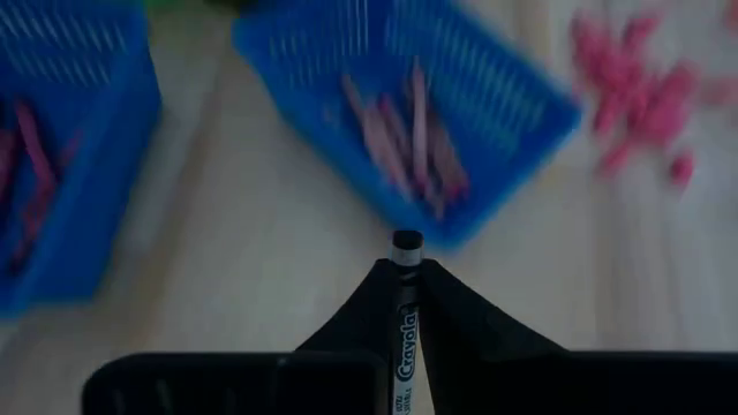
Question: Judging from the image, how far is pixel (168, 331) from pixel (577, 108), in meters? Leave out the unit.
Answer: 0.234

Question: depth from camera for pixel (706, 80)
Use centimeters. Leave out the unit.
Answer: 29.3

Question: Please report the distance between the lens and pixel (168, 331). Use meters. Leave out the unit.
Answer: 0.184

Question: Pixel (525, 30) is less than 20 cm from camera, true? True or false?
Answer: False

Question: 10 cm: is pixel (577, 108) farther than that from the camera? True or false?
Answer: True

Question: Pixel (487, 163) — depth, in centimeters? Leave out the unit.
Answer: 23.7

